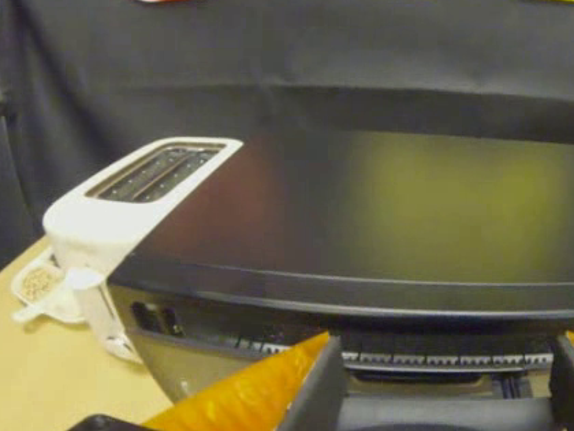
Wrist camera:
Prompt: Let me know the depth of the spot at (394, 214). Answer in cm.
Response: 22.9 centimetres from the camera.

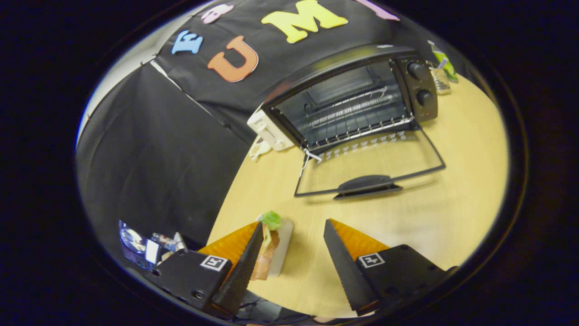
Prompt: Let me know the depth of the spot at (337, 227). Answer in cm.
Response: 12.0 centimetres from the camera.

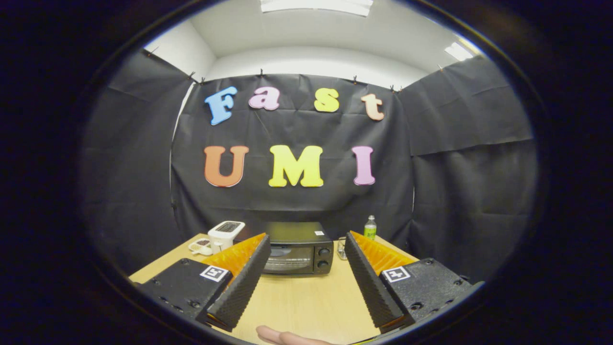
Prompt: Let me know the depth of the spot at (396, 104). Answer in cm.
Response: 115.3 centimetres from the camera.

